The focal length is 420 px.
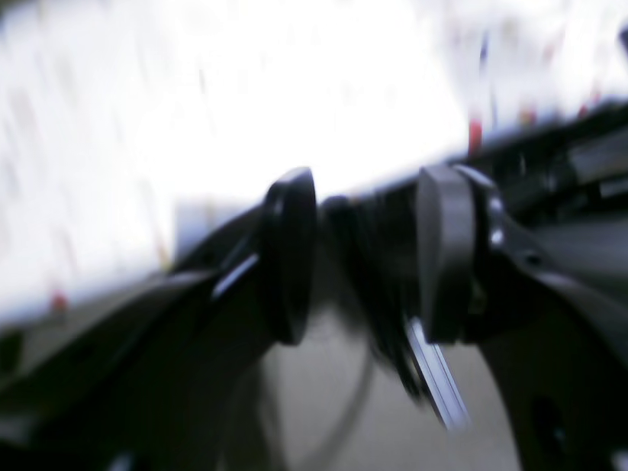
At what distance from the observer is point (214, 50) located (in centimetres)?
22.3

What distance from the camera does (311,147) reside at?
0.725ft

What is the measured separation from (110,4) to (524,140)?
230 mm

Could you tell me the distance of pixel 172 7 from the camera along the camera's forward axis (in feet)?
0.733

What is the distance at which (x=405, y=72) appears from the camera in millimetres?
219

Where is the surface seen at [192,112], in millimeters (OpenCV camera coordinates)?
(-61, -63, 223)

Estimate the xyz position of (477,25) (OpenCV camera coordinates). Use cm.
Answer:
(9.1, -11.7, 21.7)

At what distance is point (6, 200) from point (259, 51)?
146 mm

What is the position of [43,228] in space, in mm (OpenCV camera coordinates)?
(-132, -4, 227)

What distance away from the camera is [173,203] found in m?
0.224

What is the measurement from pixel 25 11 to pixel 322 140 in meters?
0.162

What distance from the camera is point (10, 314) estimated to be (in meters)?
0.228

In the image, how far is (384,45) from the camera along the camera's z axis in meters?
0.219

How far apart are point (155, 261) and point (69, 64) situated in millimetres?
108

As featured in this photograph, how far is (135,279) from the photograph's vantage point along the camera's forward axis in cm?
22.4

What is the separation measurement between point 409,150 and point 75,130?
170 mm

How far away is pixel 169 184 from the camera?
22.4 centimetres

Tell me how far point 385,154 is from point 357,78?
44mm
